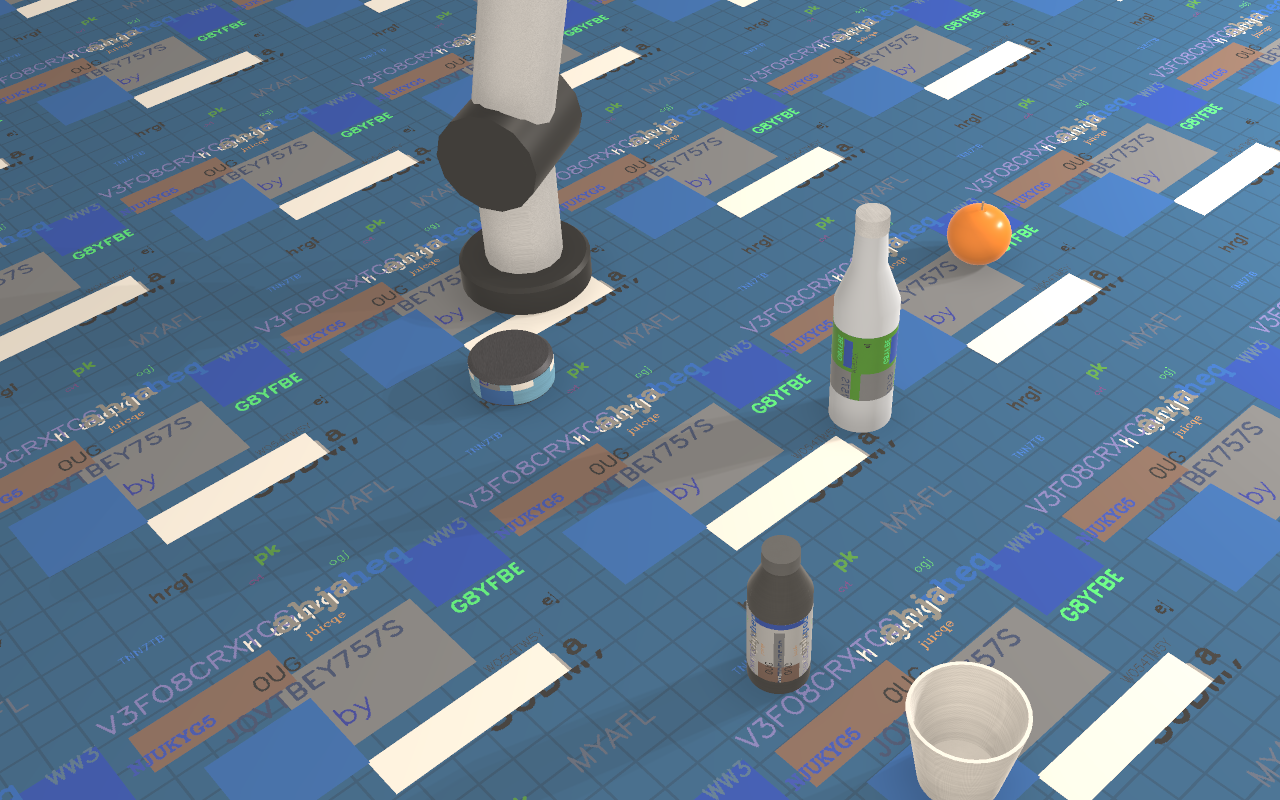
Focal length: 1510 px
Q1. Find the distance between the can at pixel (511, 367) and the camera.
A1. Approximately 148 centimeters.

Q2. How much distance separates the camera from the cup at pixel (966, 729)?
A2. Its depth is about 115 centimeters.

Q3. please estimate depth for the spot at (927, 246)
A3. Maybe 165 centimeters.

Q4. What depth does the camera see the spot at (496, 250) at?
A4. Estimated at 158 centimeters.

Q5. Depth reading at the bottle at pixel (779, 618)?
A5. Approximately 115 centimeters.

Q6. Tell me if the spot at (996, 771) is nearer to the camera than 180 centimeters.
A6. Yes

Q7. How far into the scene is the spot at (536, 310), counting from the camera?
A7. Roughly 159 centimeters from the viewpoint.

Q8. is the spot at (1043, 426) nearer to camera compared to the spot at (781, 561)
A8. No

